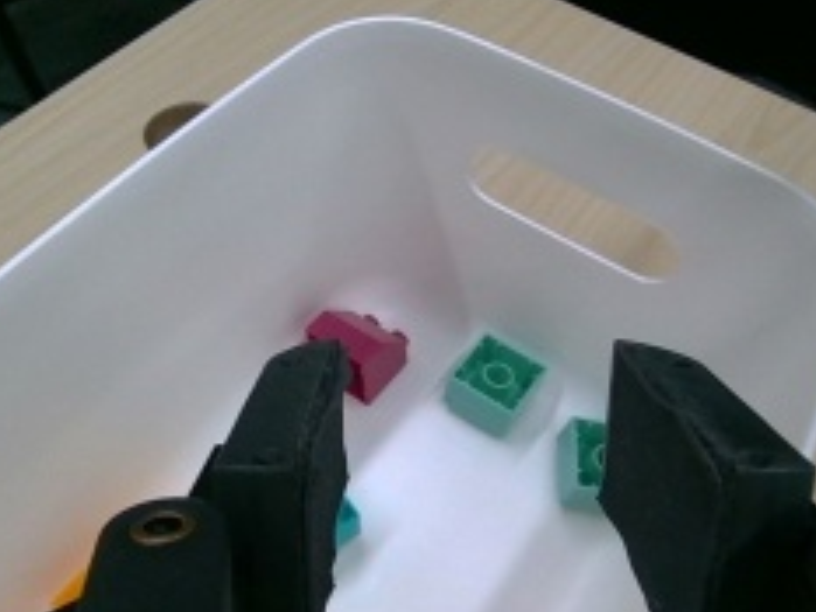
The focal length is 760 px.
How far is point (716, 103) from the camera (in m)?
0.463
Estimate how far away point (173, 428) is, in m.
0.285
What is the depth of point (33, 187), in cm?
40.4
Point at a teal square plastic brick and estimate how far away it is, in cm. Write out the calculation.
Location: (499, 375)
Endpoints: (470, 422), (513, 350)
Apparent span = √((513 − 470)² + (422 − 350)²) = 84 px
Real span ≈ 3.7 cm
Distance = focal length × real span ÷ apparent span = 760 × 3.7 ÷ 84 = 33.5 cm
